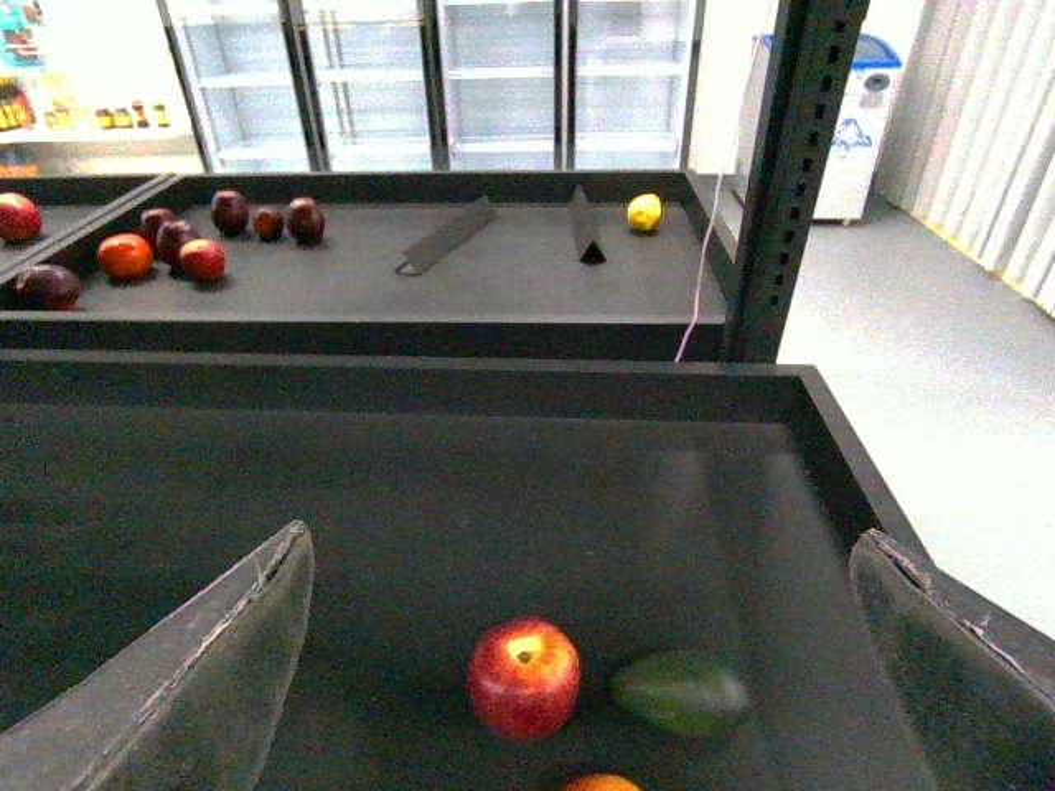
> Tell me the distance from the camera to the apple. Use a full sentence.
In this image, the depth of the apple is roughly 44.8 cm.
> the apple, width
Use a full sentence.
A gripper closing on the apple needs an opening of about 8.2 cm.
